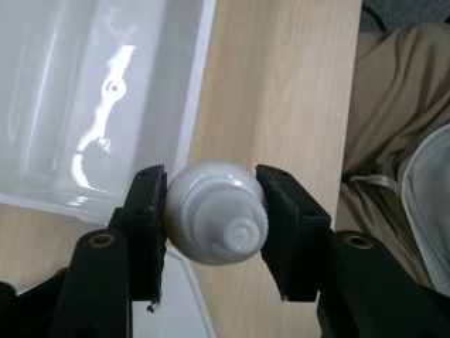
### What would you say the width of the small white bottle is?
3 centimetres

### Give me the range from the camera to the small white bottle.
8 centimetres

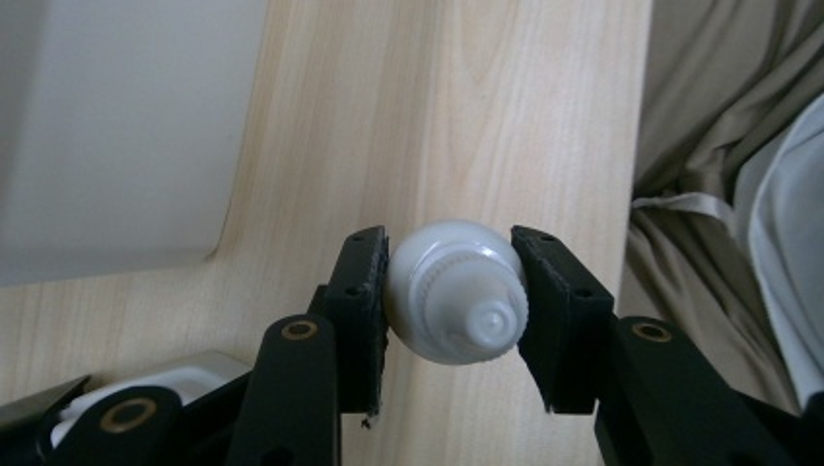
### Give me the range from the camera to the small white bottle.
8 centimetres

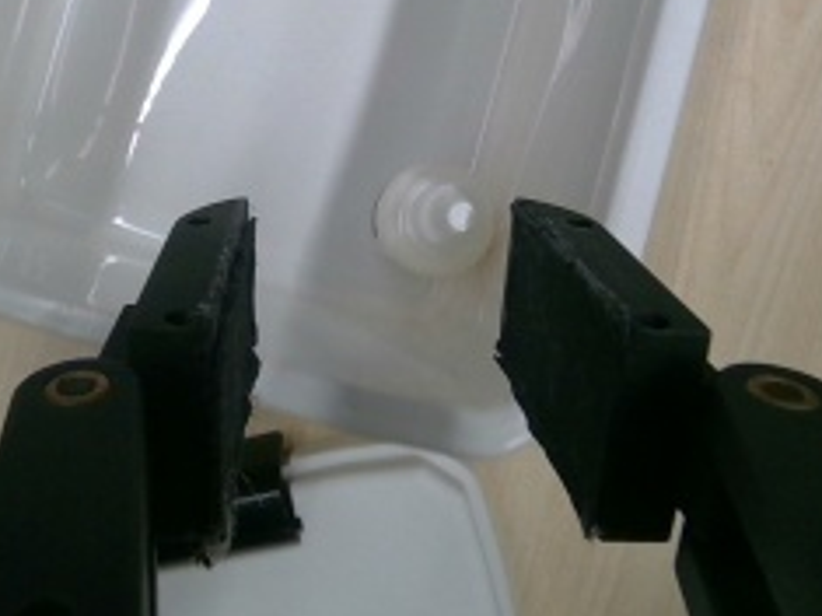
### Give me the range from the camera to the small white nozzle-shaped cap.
24 centimetres

